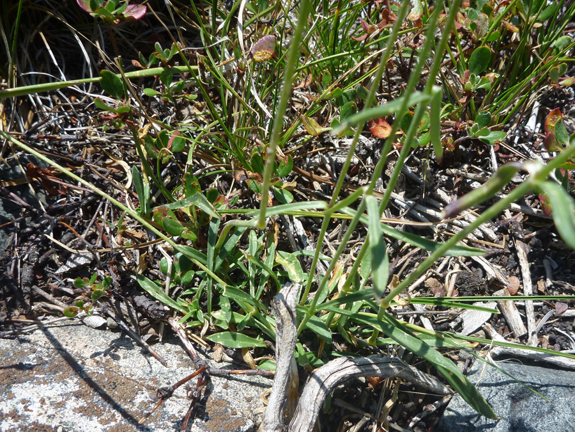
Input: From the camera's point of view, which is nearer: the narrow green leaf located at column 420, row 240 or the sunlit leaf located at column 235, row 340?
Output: The narrow green leaf is nearer.
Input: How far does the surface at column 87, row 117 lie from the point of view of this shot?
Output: 30.8 cm or so.
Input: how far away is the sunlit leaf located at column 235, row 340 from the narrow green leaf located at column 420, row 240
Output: Straight line: 10.5 cm.
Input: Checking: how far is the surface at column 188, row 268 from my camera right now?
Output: Looks like 25.8 cm.
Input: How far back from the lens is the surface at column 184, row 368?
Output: 24.1 cm.
